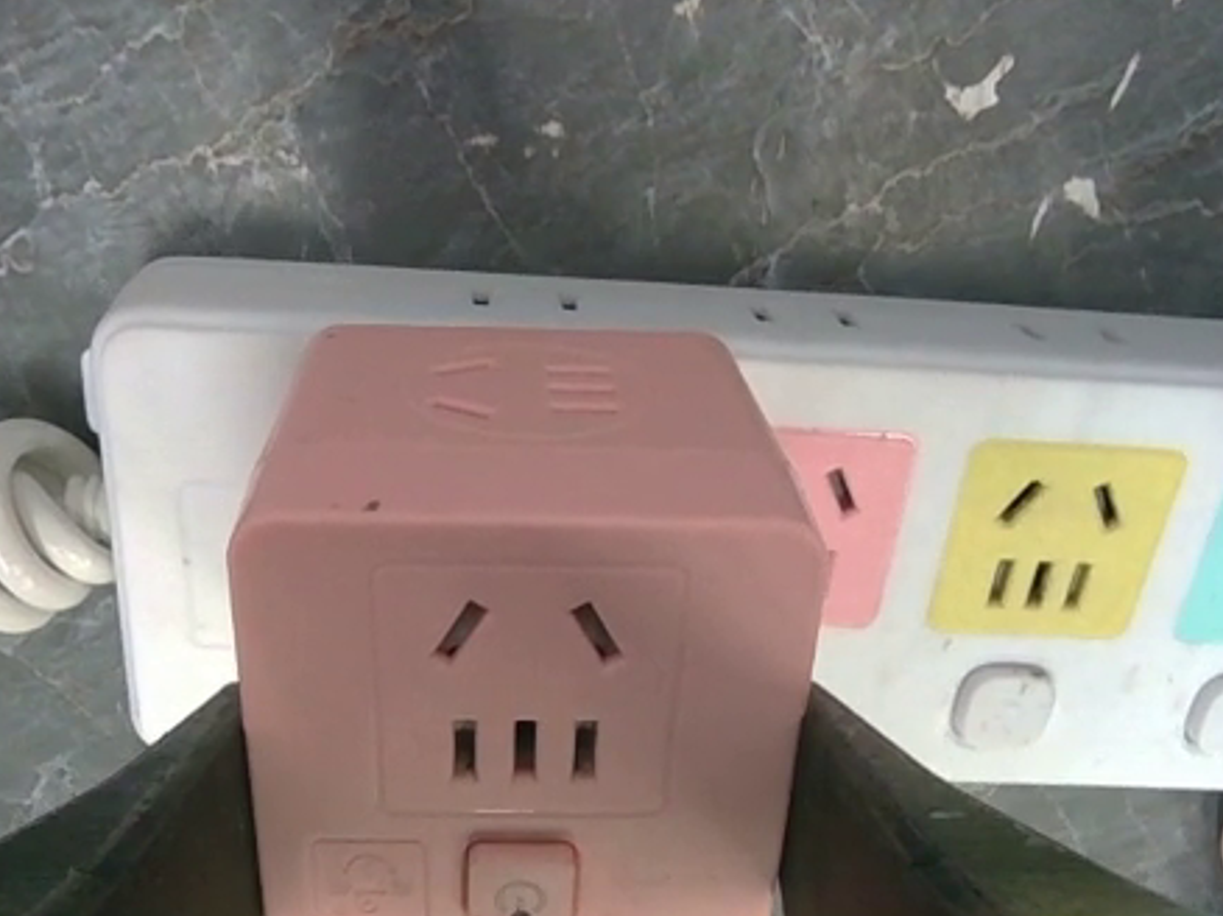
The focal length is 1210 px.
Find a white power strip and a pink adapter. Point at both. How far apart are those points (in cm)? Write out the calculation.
White power strip: pixel (1135, 710), depth ~ 20.3 cm
Pink adapter: pixel (526, 551), depth ~ 11.5 cm
Difference in the image plane ~ 10.5 cm
Depth difference = 20.3 - 11.5 = 8.8 cm
Distance = sqrt(difference in the image plane**2 + depth difference**2) = sqrt(10.5**2 + 8.8**2) = 13.7 cm
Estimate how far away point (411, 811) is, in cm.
12.9
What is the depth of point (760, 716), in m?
0.13
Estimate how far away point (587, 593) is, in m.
0.12
